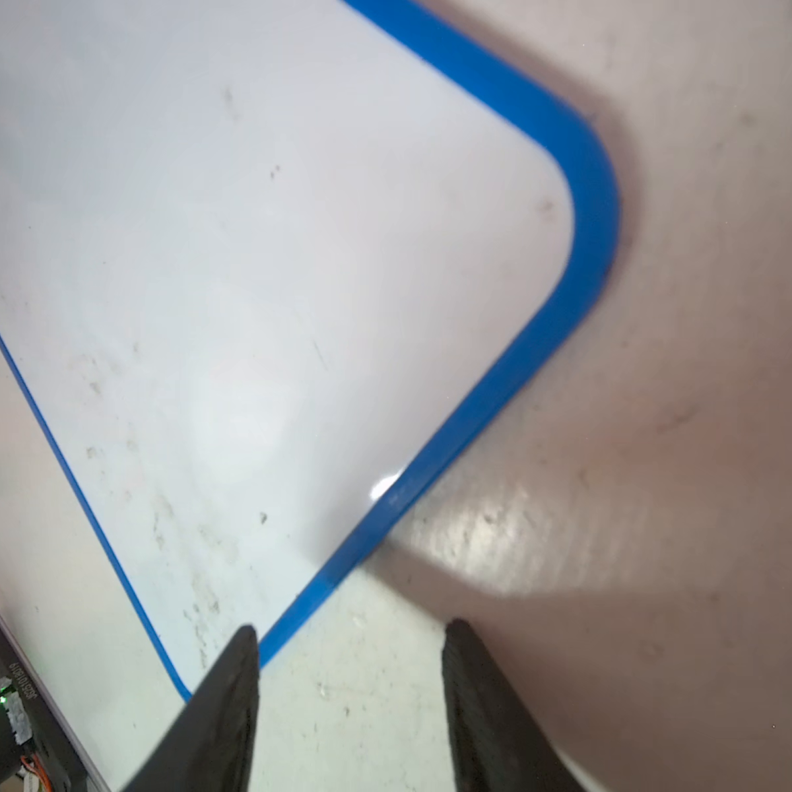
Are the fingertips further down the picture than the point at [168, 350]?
Yes.
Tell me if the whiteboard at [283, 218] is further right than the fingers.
No.
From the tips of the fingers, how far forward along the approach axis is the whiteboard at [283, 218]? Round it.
2 in.
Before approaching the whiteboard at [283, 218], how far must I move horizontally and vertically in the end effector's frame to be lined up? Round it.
1 in to the left and 3 in up.
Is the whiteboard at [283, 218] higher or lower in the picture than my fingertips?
Higher.
